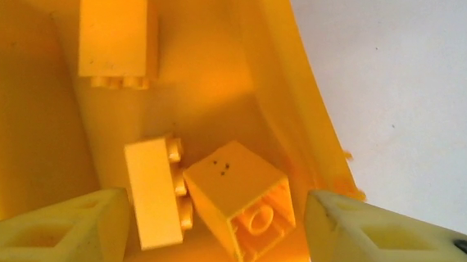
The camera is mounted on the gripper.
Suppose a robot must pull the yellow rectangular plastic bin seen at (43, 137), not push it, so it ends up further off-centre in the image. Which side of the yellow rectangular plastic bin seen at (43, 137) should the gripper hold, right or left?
Left
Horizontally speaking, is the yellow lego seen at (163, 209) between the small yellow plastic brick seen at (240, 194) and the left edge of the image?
Yes
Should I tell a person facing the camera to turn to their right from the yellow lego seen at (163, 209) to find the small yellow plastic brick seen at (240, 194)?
No
